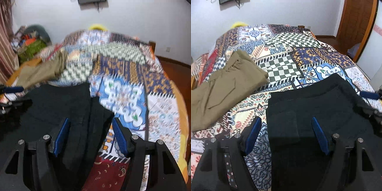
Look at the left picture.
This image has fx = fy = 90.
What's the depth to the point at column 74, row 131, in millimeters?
105 mm
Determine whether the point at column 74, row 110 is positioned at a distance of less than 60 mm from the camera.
No
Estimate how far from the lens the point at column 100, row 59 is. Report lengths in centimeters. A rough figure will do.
29 cm
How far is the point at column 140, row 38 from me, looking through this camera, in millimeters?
1101 mm
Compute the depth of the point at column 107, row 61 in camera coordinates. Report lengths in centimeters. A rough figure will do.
28 cm
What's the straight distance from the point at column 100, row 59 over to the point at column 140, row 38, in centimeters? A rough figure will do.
133 cm
